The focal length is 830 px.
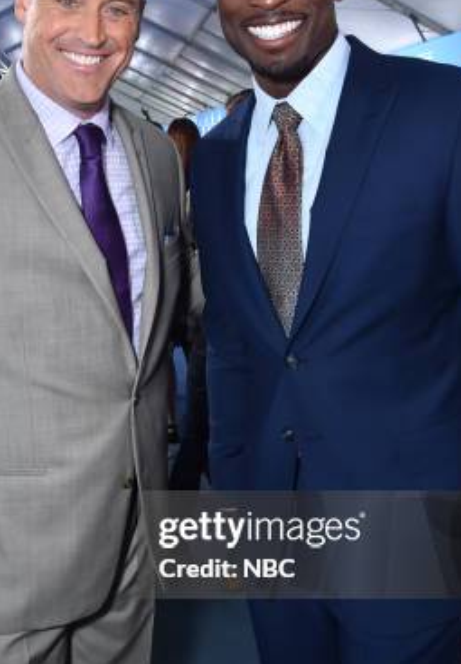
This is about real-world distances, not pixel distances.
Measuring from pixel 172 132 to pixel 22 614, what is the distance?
4179 millimetres

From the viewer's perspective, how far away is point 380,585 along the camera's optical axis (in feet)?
4.63

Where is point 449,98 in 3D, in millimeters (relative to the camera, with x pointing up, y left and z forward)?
(359, -337, 1303)

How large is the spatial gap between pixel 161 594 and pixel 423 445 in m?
0.79

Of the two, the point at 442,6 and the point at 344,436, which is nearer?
the point at 344,436

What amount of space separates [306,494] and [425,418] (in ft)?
0.84

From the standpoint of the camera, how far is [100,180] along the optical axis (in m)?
1.50

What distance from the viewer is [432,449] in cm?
137

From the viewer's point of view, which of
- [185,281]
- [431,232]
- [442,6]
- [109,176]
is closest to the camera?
[431,232]

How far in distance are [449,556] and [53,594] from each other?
0.70m

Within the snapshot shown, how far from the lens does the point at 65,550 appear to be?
1457mm

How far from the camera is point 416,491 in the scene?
1383mm

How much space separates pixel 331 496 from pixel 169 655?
5.94ft

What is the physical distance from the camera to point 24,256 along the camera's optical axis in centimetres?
137

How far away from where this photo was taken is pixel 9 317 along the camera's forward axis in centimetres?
137

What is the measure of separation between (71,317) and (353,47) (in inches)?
26.4

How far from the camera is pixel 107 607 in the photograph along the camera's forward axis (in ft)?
5.37

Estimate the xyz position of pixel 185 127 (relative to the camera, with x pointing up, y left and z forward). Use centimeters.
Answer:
(126, 28, 515)

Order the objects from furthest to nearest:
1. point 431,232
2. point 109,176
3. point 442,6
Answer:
point 442,6
point 109,176
point 431,232

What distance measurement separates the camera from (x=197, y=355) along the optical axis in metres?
3.52

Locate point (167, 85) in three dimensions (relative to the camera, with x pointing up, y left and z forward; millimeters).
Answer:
(8365, 2167, 28469)

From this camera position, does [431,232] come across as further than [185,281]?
No
